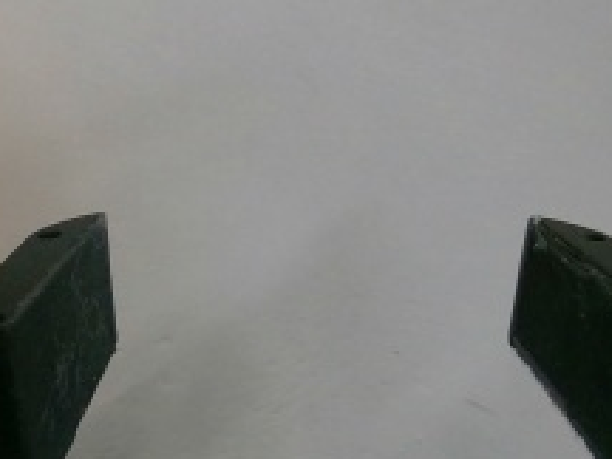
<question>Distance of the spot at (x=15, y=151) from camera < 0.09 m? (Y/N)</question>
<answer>N</answer>
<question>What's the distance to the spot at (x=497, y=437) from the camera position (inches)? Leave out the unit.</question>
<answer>5.8</answer>
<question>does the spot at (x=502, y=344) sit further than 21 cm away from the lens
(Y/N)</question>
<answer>N</answer>
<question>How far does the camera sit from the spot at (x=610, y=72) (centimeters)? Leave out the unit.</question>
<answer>23.4</answer>
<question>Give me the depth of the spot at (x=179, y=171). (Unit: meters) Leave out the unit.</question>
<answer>0.165</answer>
